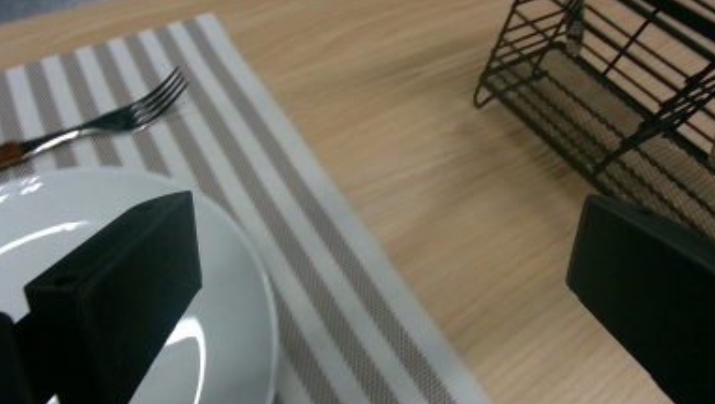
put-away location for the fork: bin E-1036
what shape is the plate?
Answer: the plate is round.
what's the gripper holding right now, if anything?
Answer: nothing between the jaws
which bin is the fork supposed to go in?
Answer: the fork goes in bin E-1036.
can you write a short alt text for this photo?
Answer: a gripper's view of a table with a plate and fork on a striped placemat and a black wire basket nearby.
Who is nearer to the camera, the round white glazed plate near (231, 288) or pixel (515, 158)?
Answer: round white glazed plate near (231, 288)
